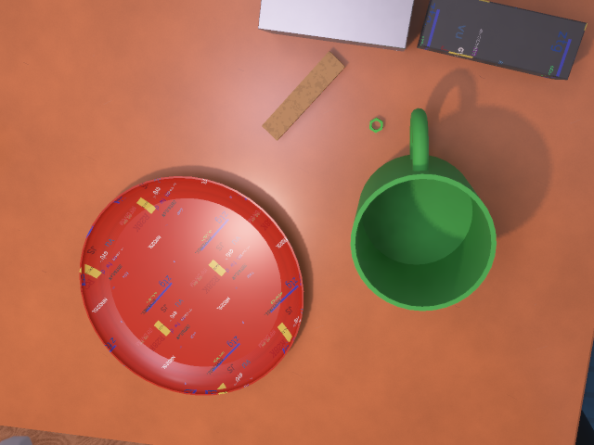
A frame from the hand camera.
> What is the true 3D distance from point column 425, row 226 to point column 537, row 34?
15.4 centimetres
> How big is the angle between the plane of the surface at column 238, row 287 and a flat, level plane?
0 deg
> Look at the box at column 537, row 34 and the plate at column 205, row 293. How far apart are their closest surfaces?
16.2 centimetres
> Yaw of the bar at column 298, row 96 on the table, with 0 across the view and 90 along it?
47 deg
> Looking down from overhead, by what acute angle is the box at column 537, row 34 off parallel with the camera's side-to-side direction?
13 deg
